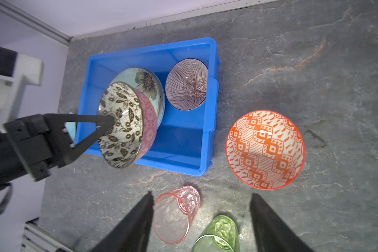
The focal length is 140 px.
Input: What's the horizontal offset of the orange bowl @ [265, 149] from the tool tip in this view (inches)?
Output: right by 4.8 in
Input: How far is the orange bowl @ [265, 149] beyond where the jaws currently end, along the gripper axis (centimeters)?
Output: approximately 15.4 cm
